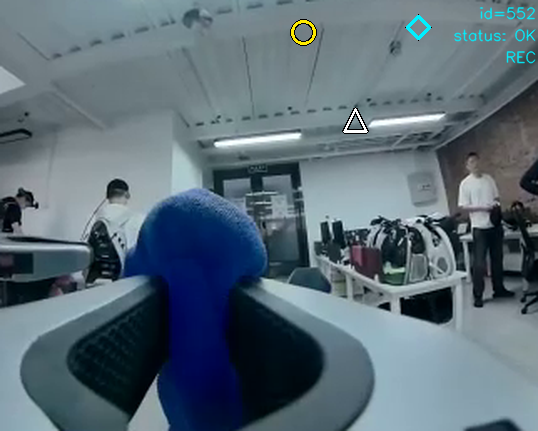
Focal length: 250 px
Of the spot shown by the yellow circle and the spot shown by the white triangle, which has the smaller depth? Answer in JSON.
{"value": "spot shown by the yellow circle"}

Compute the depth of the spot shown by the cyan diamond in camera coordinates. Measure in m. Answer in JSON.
{"value_m": 1.99}

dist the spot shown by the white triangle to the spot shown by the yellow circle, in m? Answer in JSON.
{"value_m": 1.95}

